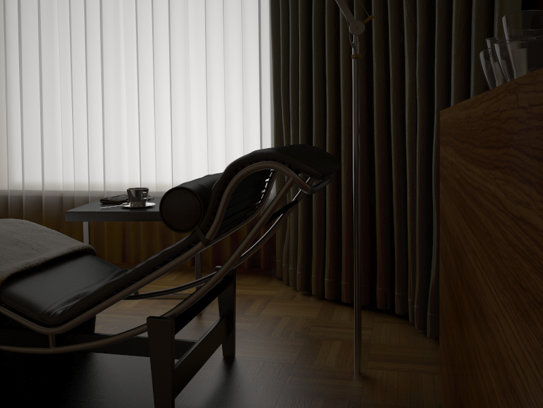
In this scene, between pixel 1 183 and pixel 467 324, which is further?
pixel 1 183

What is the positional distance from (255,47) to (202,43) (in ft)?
1.05

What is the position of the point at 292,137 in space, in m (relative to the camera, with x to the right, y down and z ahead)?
(0.11, -0.35, 3.11)

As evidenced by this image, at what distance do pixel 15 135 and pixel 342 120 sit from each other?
2.20 m

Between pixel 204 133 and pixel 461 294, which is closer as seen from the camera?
pixel 461 294

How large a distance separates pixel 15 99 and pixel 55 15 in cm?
59

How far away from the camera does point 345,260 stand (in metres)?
2.88

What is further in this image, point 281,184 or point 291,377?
point 281,184

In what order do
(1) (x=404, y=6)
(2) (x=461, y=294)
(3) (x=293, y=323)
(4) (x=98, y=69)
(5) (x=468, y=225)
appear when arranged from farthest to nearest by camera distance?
(4) (x=98, y=69)
(3) (x=293, y=323)
(1) (x=404, y=6)
(2) (x=461, y=294)
(5) (x=468, y=225)

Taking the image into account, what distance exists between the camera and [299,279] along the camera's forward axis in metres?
3.10

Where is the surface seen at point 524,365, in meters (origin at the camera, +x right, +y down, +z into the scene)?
(0.21, 0.14, 0.52)

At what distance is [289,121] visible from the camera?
3.18 metres

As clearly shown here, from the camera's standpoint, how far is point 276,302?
2981mm

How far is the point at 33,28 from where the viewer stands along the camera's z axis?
12.0ft

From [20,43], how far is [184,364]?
2.70 metres

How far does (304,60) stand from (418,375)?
160cm

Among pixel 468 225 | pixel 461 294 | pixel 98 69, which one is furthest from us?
pixel 98 69

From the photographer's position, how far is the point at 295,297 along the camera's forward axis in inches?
121

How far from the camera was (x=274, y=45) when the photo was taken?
10.6 feet

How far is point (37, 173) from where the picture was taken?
12.4 ft

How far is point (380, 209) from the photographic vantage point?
2.72m

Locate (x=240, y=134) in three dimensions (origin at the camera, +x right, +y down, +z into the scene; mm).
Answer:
(-178, -406, 3470)

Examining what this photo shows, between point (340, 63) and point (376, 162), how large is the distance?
0.50m
